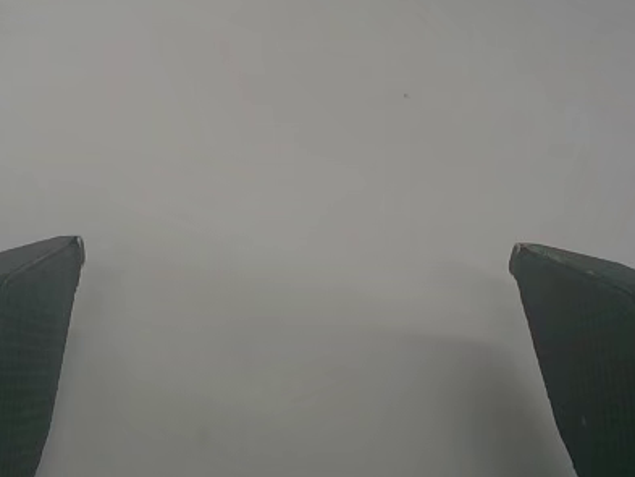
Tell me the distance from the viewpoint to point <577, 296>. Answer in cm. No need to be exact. Around 9 cm.
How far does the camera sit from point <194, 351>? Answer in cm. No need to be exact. Point <194, 351> sits about 10 cm away.
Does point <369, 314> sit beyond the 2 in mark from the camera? yes
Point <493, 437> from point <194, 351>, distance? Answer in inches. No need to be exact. It comes to 2 in.
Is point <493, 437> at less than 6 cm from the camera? no
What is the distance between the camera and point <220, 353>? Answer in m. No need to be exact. Roughly 0.10 m.
